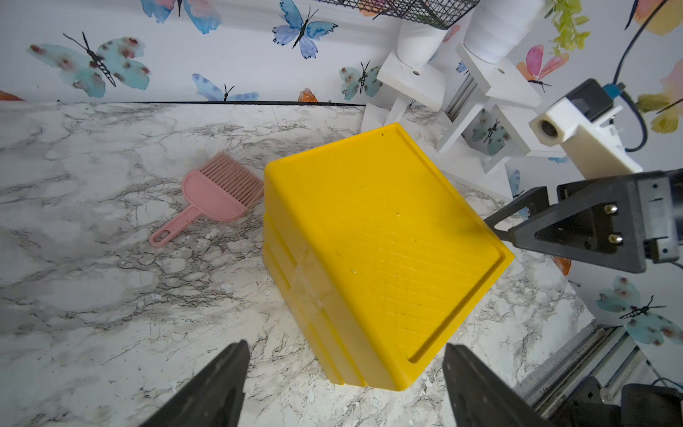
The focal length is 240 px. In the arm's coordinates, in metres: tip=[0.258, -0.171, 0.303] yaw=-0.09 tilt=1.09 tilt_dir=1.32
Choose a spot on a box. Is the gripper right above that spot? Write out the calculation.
Box: at (381, 240)
Going straight down, the gripper lands at: (280, 381)
Error right in the image ≈ 0.055 m
Error up in the image ≈ 0.092 m
Image right, in the arm's axes = (cos(yaw), sin(yaw)) = (cos(-0.09), sin(-0.09)) = (0.996, -0.090)
Image up, in the arm's axes = (-sin(yaw), cos(yaw)) = (0.090, 0.996)
Move = error right × image right + error up × image up = 0.055 × (0.996, -0.090) + 0.092 × (0.090, 0.996) = (0.063, 0.087) m
Target = tip + move = (0.258, -0.171) + (0.063, 0.087) = (0.321, -0.084) m
Distance to move = √(0.063² + 0.087²) = 0.107 m
Lined up (within 0.02 m)? 0.107 ≥ 0.02, so no
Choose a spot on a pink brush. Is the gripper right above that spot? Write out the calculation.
Pink brush: at (218, 193)
Going straight down, the gripper lands at: (280, 381)
Error right in the image ≈ -0.147 m
Error up in the image ≈ 0.258 m
Image right, in the arm's axes = (cos(yaw), sin(yaw)) = (cos(-0.09), sin(-0.09)) = (0.996, -0.090)
Image up, in the arm's axes = (-sin(yaw), cos(yaw)) = (0.090, 0.996)
Move = error right × image right + error up × image up = -0.147 × (0.996, -0.090) + 0.258 × (0.090, 0.996) = (-0.123, 0.270) m
Target = tip + move = (0.258, -0.171) + (-0.123, 0.270) = (0.135, 0.099) m
Distance to move = √((-0.123)² + 0.270²) = 0.297 m
Lined up (within 0.02 m)? 0.297 ≥ 0.02, so no
